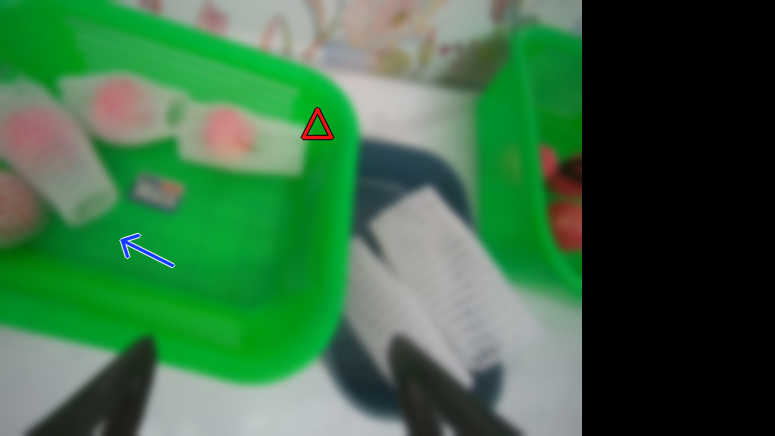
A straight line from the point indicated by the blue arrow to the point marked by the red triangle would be 236 millimetres long.
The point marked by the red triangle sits 264 millimetres from the camera.
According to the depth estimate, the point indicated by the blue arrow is 241 millimetres from the camera.
